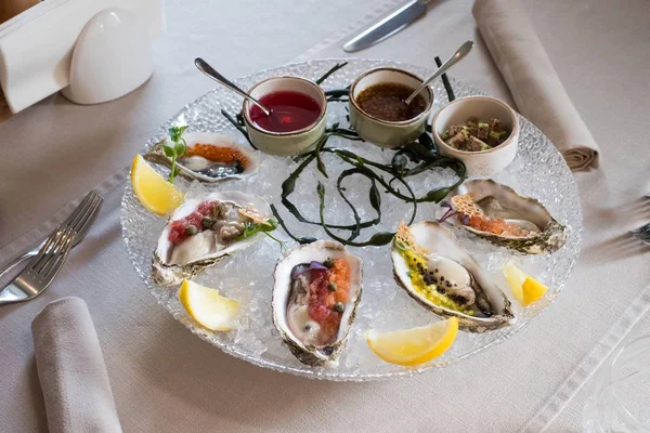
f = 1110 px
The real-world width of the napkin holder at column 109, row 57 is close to ten centimetres.
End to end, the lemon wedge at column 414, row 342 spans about six centimetres.
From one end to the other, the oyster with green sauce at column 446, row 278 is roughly ten centimetres.
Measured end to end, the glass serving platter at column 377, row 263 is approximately thirty-five centimetres.
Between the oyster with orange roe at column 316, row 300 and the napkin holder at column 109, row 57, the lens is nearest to the oyster with orange roe.
